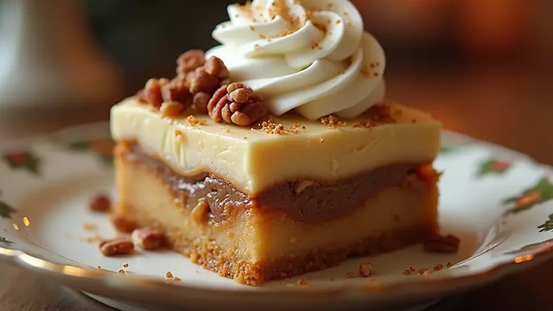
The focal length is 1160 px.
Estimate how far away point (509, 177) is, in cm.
36.2
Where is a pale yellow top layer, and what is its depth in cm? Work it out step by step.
Position in the image: (275, 150)
Edges: (113, 137), (437, 150)
Apparent size = sqrt((437 - 113)^2 + (150 - 137)^2) = 324 px
Physical size ≈ 8.8 cm
Depth = focal length * physical size / apparent size = 1160 * 8.8 / 324 = 31.5 cm
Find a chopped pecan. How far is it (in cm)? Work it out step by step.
Position in the image: (236, 105)
Edges: (208, 102), (268, 109)
Apparent size = sqrt((268 - 208)^2 + (109 - 102)^2) = 60 px
Physical size ≈ 1.6 cm
Depth = focal length * physical size / apparent size = 1160 * 1.6 / 60 = 30.9 cm
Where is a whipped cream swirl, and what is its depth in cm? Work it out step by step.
Position in the image: (302, 50)
Edges: (228, 9), (384, 94)
Apparent size = sqrt((384 - 228)^2 + (94 - 9)^2) = 178 px
Physical size ≈ 5.0 cm
Depth = focal length * physical size / apparent size = 1160 * 5.0 / 178 = 32.6 cm
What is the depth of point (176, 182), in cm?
33.4
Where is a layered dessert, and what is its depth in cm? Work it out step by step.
Position in the image: (278, 143)
Edges: (116, 159), (440, 130)
Apparent size = sqrt((440 - 116)^2 + (159 - 130)^2) = 325 px
Physical size ≈ 9.1 cm
Depth = focal length * physical size / apparent size = 1160 * 9.1 / 325 = 32.5 cm
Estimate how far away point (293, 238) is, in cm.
31.1
